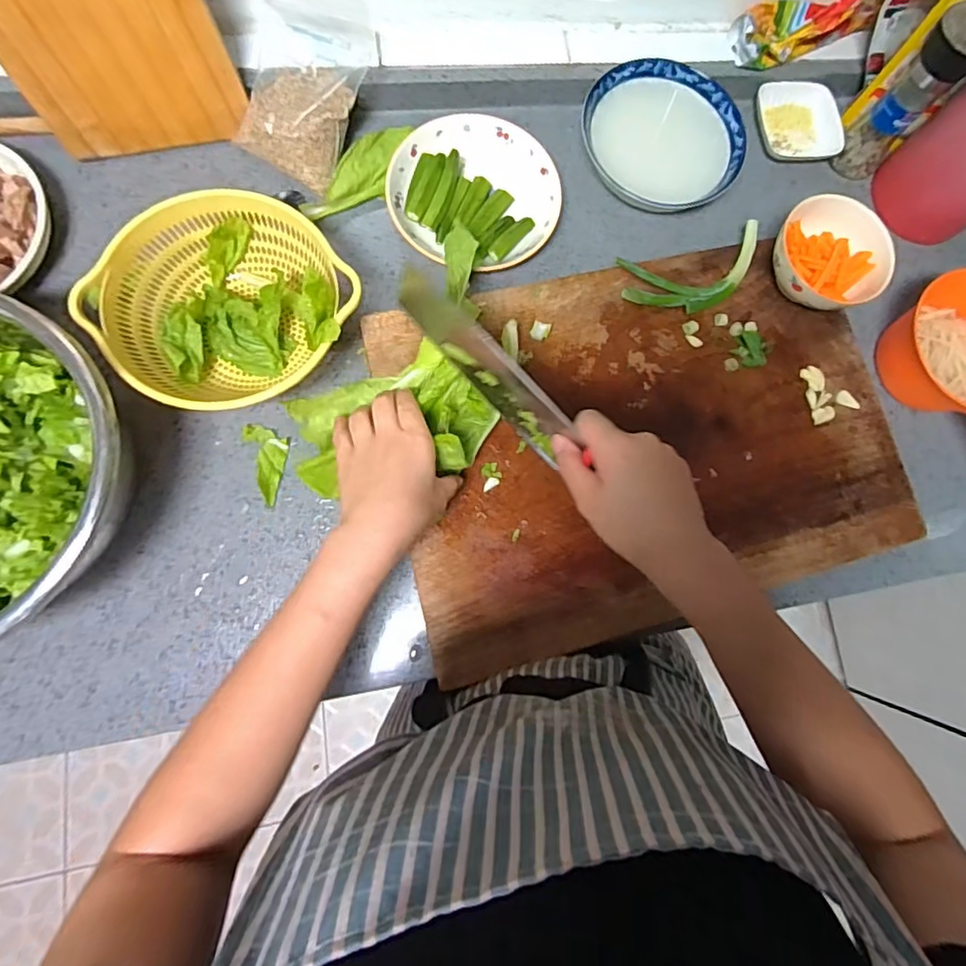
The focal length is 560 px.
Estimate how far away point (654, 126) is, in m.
0.598
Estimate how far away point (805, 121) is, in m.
0.650
